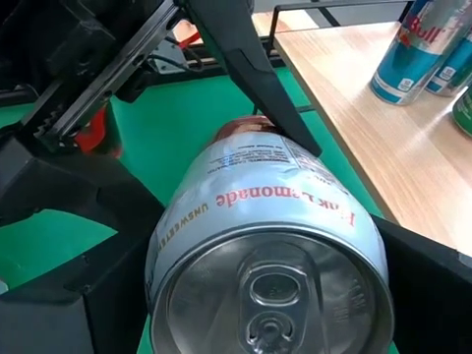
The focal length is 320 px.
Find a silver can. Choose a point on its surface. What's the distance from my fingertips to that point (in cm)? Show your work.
Where the fingertips would meet: at (267, 228), depth ~ 10.9 cm
Silver can: at (267, 261), depth ~ 6.8 cm
Ahead = object depth - fingertip depth = 6.8 - 10.9 = -4.1 cm
Right of the fingertips ~ -0.4 cm
Down from the fingertips ~ 0.0 cm
Straight-line distance = sqrt(ahead**2 + right**2 + down**2) = sqrt((-4.1)**2 + (-0.4)**2 + 0.0**2) = 4.1 cm
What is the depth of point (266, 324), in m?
0.072
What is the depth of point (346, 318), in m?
0.076
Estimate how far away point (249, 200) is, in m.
0.068
